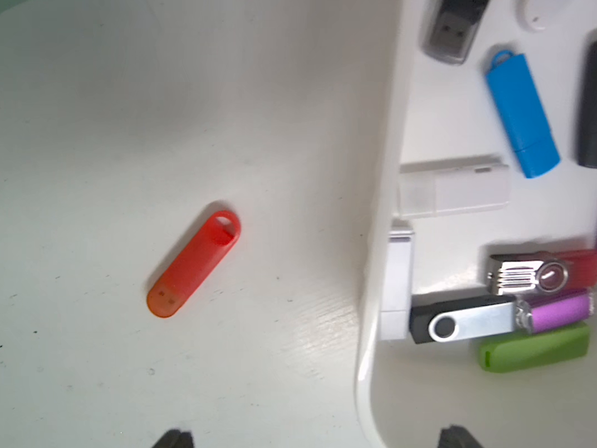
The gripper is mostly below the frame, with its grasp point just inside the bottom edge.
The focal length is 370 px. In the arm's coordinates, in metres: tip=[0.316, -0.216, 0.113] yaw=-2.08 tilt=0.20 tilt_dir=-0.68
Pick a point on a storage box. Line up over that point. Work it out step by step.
Storage box: at (363, 384)
Where the gripper would land: (314, 278)
Error right in the image ≈ 0.017 m
Error up in the image ≈ -0.011 m
Image right, in the arm's axes = (cos(yaw), sin(yaw)) = (cos(-2.08), sin(-2.08)) = (-0.487, -0.873)
Image up, in the arm's axes = (-sin(yaw), cos(yaw)) = (0.873, -0.487)
Move = error right * image right + error up * image up = 0.017 * (-0.487, -0.873) + (-0.011) * (0.873, -0.487) = (-0.018, -0.009) m
New position = tip + move = (0.316, -0.216) + (-0.018, -0.009) = (0.298, -0.225) m
Length of the move = sqrt((-0.018)^2 + (-0.009)^2) = 0.02012 m
Lined up to begin with (within 0.02 m)? 0.02012 >= 0.02, so no
